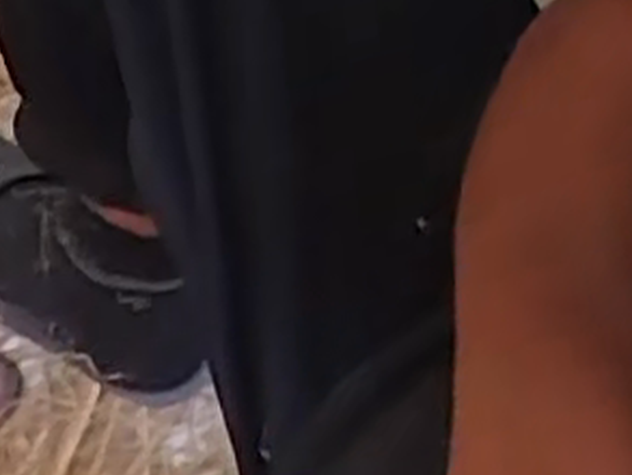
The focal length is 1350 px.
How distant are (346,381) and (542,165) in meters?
0.137

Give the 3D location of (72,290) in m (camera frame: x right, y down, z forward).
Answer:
(-0.129, 0.029, 0.714)

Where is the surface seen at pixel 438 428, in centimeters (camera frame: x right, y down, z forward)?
(3.6, 5.8, 43.7)

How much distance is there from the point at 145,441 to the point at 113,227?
0.174 metres

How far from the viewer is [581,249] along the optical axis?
0.324 metres

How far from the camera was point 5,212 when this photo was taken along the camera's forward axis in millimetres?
741

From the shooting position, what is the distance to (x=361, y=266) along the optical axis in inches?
18.34

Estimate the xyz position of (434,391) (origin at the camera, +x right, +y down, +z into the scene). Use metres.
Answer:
(0.035, 0.047, 0.440)

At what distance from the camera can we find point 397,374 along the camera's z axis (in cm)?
45.2

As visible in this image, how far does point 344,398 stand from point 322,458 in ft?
0.068

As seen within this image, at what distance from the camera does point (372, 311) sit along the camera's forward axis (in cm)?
46.1

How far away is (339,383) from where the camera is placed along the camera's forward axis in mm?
458

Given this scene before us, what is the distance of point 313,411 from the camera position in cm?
45.8

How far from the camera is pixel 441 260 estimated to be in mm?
457

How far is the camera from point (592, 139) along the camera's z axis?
0.345m
